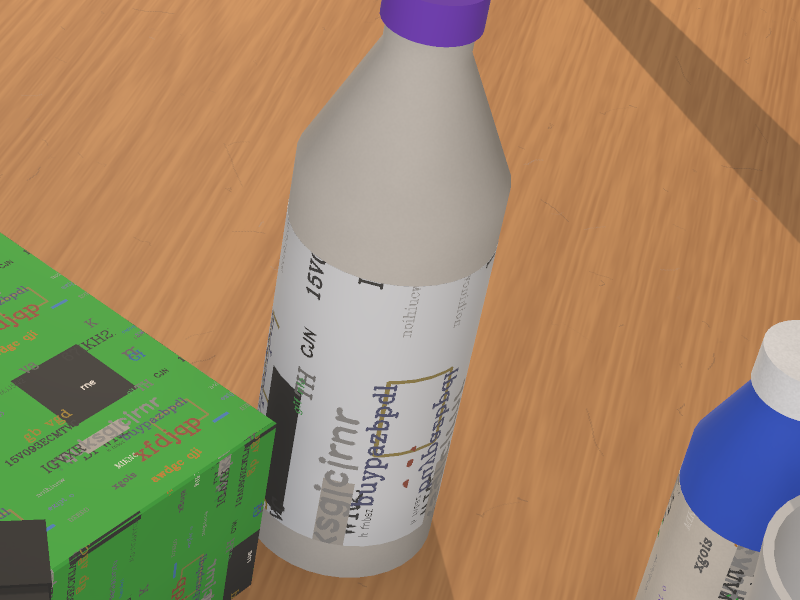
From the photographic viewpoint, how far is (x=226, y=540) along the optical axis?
57.5cm

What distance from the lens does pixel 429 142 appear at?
0.523 meters

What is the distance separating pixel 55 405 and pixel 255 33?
368 millimetres

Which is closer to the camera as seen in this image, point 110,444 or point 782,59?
point 110,444

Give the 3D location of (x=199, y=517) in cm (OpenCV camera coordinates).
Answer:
(-6.0, 6.5, 55.3)

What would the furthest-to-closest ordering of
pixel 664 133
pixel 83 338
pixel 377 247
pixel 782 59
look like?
1. pixel 782 59
2. pixel 664 133
3. pixel 83 338
4. pixel 377 247

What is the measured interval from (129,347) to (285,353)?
4.9cm

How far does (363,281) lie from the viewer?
1.774ft

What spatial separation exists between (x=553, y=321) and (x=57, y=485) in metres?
0.272

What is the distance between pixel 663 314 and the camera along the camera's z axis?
75.8cm

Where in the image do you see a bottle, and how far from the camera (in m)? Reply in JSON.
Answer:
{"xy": [381, 294], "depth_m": 0.542}

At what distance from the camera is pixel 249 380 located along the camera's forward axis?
0.686 metres

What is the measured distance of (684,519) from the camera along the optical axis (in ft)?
1.809

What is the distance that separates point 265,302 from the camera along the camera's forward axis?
72.3 cm

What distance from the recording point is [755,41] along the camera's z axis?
955 mm

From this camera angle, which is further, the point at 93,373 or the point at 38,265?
the point at 38,265

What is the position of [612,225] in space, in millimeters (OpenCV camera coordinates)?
(92, -32, 803)

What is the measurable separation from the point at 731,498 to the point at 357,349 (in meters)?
0.118
